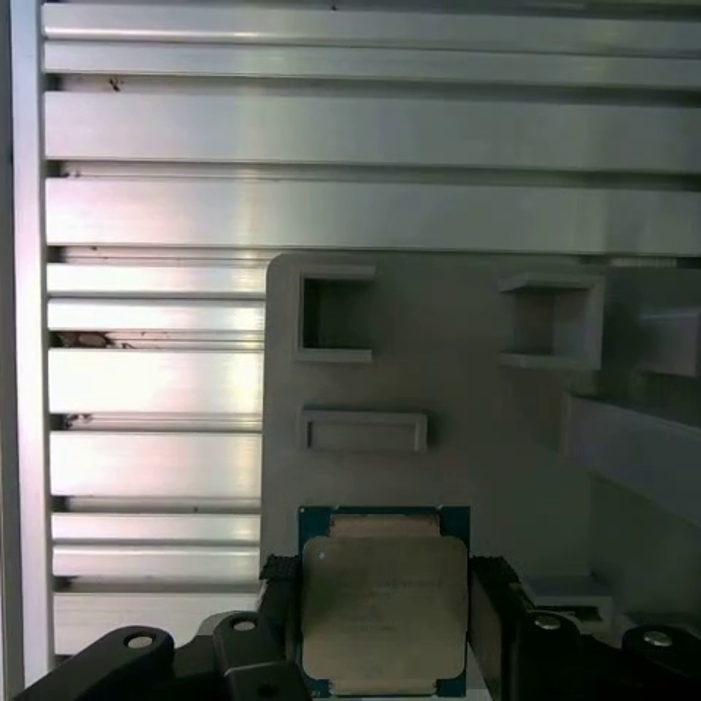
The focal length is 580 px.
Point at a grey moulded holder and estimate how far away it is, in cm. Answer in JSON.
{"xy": [552, 307], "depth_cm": 26.9}
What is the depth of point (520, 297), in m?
0.270
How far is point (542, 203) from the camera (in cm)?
27.4
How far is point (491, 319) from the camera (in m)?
0.270
